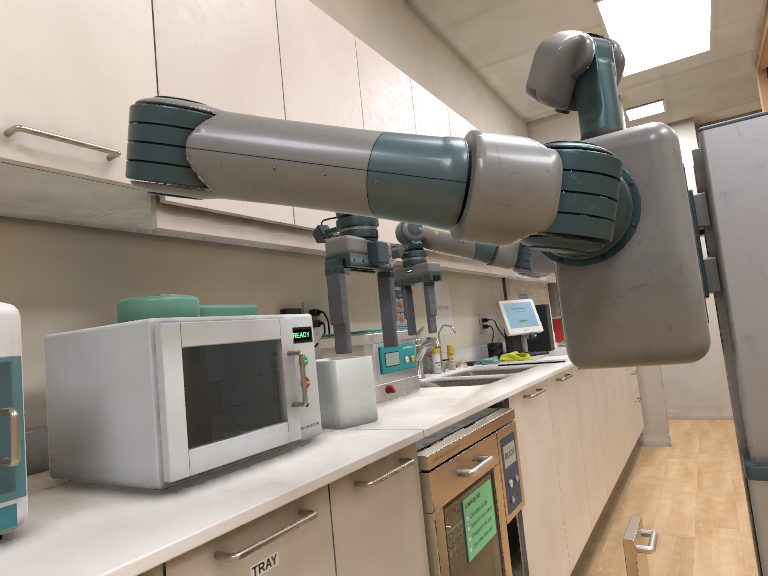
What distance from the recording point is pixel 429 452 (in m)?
1.156

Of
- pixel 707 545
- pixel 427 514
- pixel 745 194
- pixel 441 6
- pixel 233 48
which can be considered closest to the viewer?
pixel 745 194

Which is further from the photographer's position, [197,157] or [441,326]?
[441,326]

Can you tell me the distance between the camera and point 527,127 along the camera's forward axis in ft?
16.241

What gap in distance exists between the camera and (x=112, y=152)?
0.908 meters

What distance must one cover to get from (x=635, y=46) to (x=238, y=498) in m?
4.063

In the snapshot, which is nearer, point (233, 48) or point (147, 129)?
point (147, 129)

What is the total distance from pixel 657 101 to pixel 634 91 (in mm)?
398

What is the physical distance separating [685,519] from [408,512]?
7.994 feet

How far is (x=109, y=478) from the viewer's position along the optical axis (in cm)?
86.5

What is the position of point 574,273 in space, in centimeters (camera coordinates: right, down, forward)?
(24.0, -1.8, 67.0)

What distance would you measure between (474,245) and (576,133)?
12.660 ft

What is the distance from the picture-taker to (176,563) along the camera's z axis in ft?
2.030

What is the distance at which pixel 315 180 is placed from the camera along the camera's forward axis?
54.2 cm

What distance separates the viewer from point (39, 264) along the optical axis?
3.719 ft

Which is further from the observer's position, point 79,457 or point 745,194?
point 79,457

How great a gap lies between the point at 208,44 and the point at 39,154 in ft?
1.638

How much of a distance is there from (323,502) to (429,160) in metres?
0.589

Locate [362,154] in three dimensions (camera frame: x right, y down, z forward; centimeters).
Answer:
(-2.2, -13.5, 53.6)

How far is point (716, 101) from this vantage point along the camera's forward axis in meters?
4.909

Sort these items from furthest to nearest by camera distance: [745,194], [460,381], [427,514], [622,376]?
[622,376] > [460,381] > [427,514] > [745,194]

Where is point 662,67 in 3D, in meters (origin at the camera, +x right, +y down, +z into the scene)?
(2.152, -1.704, 4.101)

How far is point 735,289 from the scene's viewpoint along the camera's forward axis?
62.1 centimetres
